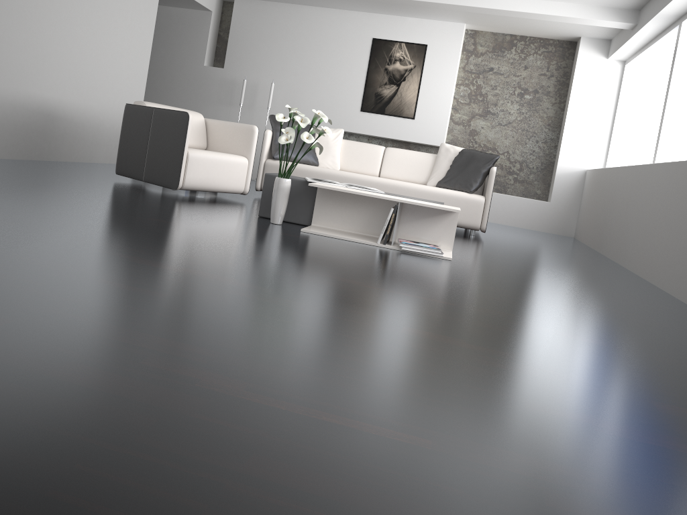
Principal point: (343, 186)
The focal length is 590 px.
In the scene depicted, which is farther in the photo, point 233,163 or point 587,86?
point 587,86

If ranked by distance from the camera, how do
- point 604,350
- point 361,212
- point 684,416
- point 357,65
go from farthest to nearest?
point 357,65 > point 361,212 > point 604,350 > point 684,416

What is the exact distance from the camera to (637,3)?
5.83m

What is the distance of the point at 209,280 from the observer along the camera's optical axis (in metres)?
2.12

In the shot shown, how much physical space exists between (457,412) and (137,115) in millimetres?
4232

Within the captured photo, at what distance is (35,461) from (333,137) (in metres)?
5.43

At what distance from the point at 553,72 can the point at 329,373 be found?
23.6 ft

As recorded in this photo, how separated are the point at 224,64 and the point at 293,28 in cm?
113

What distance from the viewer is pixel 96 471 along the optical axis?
869 millimetres

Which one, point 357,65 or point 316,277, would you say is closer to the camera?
point 316,277

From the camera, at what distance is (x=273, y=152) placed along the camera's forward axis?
574 centimetres

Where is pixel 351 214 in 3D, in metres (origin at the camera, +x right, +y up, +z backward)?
(0.06, -0.19, -4.01)

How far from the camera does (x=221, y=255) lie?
8.56ft

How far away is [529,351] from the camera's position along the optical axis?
190cm

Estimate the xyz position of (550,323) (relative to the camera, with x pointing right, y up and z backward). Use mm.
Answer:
(825, -546, -2354)

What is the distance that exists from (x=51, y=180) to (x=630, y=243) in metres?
4.54

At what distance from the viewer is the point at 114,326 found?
1483 millimetres

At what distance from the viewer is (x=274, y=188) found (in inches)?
155

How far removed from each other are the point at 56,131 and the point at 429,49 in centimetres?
462

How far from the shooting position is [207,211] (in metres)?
4.00

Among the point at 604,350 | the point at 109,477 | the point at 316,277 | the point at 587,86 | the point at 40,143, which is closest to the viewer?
the point at 109,477

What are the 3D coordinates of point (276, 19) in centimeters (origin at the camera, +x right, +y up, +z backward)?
(-94, 235, -828)

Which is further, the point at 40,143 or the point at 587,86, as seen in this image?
the point at 587,86
